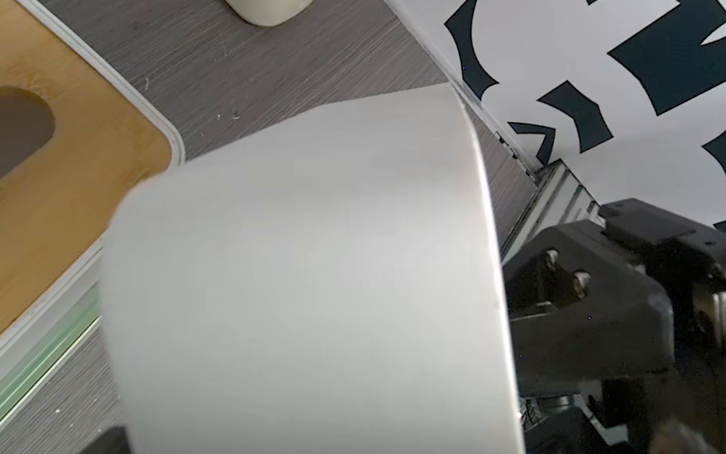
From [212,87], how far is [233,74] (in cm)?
2.9

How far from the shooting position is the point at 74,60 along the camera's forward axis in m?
0.24

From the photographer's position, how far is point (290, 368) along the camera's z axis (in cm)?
7.4

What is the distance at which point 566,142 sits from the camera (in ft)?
2.44

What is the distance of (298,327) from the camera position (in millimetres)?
74

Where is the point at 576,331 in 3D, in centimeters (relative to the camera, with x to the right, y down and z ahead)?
(5.7, 2.5, 13.9)

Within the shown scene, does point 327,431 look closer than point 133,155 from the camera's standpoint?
Yes

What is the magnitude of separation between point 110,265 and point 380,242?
42mm

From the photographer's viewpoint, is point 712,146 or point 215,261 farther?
point 712,146

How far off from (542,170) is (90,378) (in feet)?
2.08

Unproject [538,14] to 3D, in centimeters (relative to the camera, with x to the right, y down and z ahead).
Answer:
(23.1, -26.1, 64.9)

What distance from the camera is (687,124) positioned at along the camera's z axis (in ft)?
2.04

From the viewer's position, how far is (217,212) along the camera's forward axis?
0.08 metres

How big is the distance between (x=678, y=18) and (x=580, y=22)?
109 millimetres

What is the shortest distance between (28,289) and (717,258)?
0.23 metres

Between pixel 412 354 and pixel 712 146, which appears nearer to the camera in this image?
pixel 412 354

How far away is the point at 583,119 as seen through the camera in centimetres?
70.2

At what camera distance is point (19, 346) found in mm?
213

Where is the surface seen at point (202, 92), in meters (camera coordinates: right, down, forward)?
(-0.164, -0.132, 0.536)

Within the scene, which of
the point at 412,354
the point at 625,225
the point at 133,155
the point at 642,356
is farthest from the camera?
the point at 133,155

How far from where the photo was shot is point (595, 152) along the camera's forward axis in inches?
28.50

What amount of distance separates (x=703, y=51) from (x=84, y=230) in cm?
63.5

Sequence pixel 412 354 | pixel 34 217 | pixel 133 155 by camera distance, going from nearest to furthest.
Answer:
pixel 412 354
pixel 34 217
pixel 133 155
